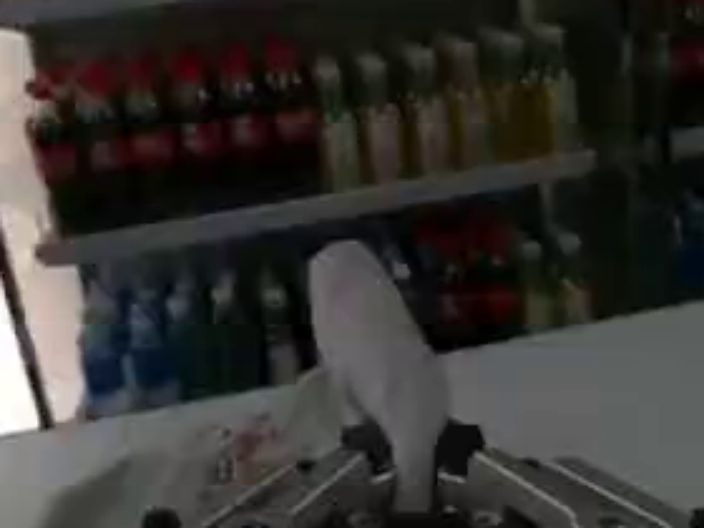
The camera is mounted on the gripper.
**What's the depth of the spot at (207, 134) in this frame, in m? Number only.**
1.249

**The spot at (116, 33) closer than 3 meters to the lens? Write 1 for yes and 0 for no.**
1

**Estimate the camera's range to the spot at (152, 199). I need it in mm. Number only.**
1284

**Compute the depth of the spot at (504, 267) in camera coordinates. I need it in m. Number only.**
1.358

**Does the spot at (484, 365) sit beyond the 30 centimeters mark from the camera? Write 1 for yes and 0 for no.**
1

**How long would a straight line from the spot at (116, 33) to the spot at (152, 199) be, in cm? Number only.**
41.1

